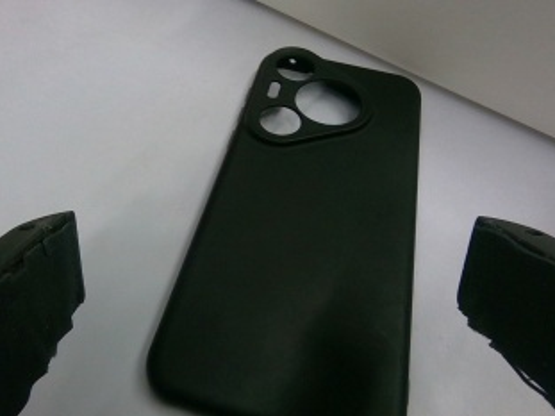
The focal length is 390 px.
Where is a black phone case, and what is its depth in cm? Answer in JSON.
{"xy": [279, 350], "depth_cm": 11.5}
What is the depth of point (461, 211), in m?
0.155
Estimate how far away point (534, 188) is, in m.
0.162
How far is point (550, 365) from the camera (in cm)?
7.0
